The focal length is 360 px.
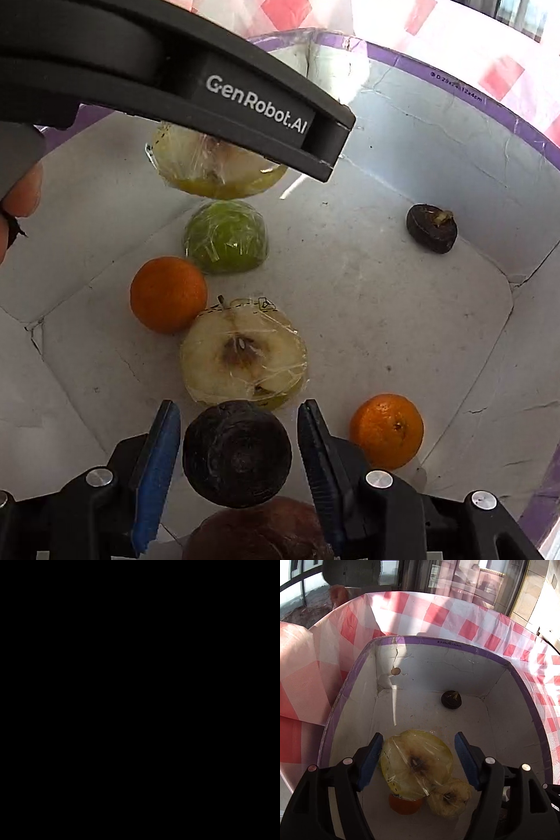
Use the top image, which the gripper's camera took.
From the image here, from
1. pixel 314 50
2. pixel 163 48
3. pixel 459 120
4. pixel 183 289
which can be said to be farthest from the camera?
pixel 314 50

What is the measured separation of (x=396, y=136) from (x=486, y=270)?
0.417 feet

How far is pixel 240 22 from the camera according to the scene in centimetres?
23.5

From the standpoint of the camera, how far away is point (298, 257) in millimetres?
250

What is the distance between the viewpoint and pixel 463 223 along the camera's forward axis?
263 mm

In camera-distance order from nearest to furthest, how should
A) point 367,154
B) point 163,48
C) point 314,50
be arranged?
point 163,48, point 314,50, point 367,154

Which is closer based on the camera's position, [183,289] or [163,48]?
[163,48]

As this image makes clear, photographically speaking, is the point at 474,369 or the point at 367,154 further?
the point at 367,154

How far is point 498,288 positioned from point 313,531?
22.7cm

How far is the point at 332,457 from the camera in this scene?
0.08 m

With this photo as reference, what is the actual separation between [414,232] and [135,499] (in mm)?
252

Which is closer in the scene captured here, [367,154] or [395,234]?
[395,234]

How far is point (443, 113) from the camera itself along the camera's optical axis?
22.6 centimetres

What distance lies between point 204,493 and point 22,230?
0.560 ft

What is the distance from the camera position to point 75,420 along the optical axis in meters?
0.17

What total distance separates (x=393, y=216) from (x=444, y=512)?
0.24m

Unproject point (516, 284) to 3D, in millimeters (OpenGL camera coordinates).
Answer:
(191, 3, -244)

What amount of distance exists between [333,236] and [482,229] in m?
0.12

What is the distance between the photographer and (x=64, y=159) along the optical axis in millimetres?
166

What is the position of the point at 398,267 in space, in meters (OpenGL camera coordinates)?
(0.086, 0.010, -0.251)

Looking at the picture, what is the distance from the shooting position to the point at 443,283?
245 mm

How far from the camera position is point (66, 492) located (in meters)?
0.06

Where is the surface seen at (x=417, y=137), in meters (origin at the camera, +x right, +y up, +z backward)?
(0.110, 0.113, -0.253)
